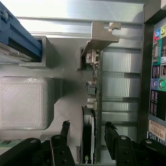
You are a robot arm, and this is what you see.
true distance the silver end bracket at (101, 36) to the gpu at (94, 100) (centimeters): 7.1
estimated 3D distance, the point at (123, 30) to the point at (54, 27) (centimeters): 11.0
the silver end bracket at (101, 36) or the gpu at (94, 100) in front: silver end bracket
